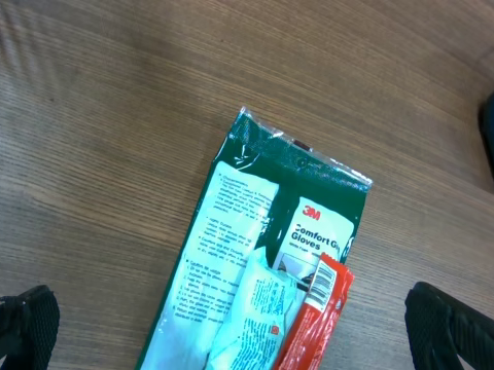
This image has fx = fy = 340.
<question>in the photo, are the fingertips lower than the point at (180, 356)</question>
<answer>no</answer>
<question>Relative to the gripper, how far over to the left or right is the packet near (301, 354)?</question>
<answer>right 1.8 inches</answer>
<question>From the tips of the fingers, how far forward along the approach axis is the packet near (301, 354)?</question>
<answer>2.9 inches</answer>
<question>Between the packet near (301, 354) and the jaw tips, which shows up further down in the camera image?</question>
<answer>the packet near (301, 354)</answer>
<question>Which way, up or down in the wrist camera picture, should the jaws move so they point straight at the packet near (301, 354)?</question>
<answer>down</answer>
